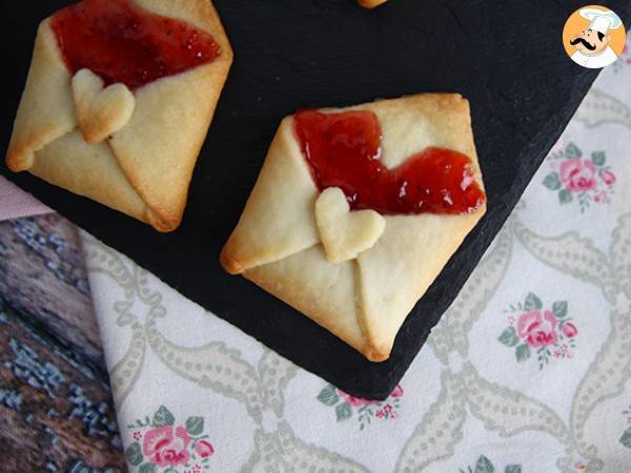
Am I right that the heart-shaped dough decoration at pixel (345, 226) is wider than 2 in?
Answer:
No
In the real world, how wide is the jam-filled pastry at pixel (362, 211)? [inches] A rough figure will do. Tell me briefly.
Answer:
roughly 3 in
